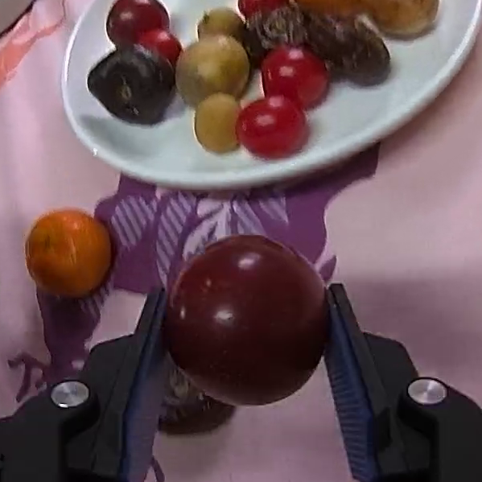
[INFO] real distance the orange at (66,246) to the dark brown fruit at (245,326): 0.153m.
[INFO] farther of the dark brown fruit at (245,326) and the orange at (66,246): The orange.
[INFO] the dark brown fruit at (245,326) aperture needed: 0.036m.
